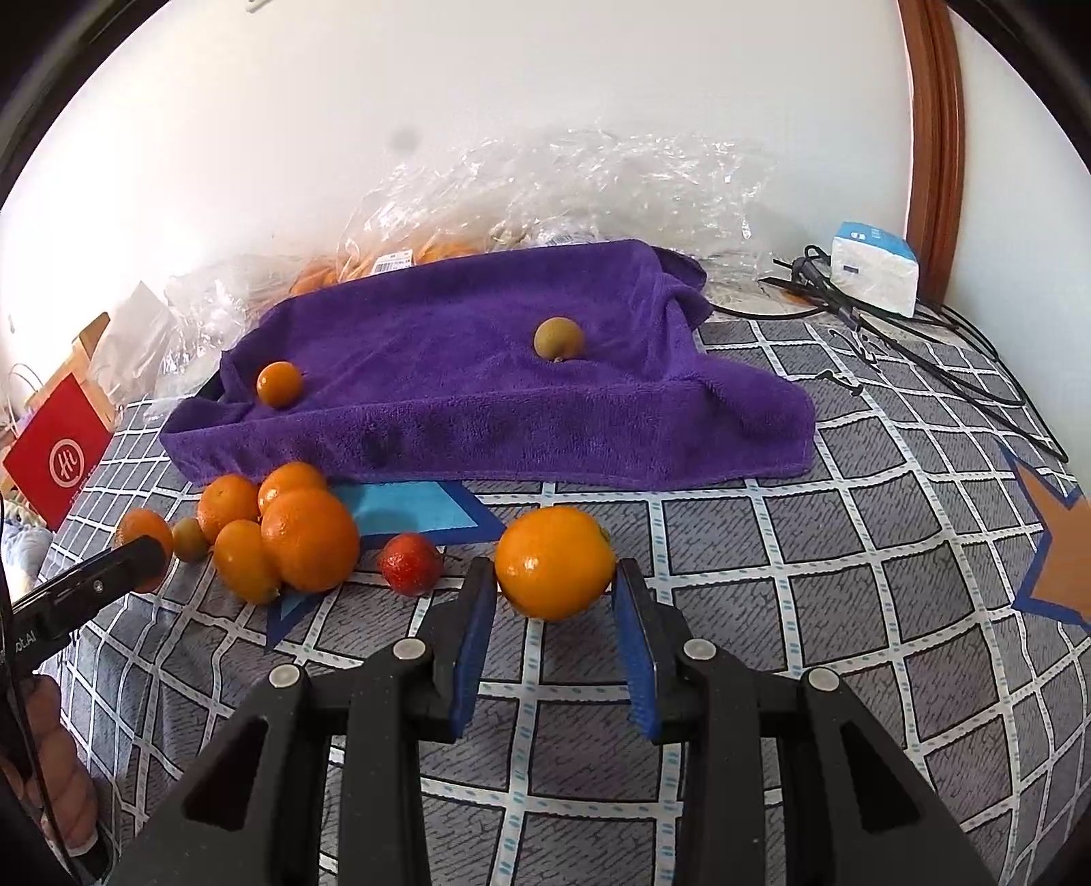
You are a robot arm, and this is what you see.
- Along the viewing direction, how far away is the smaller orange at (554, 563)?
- 10.5 centimetres.
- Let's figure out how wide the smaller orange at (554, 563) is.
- 3.2 centimetres.
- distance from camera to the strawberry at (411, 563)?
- 13.6 centimetres.
